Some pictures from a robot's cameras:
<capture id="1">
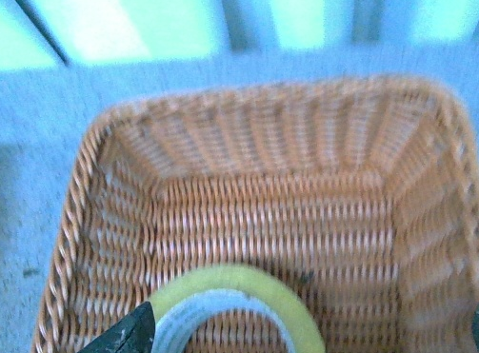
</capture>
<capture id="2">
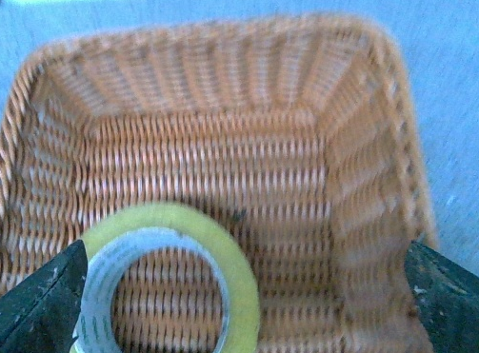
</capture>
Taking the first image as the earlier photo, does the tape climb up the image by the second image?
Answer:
Yes.
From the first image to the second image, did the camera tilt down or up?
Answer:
Down.
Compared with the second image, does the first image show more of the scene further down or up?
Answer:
Up.
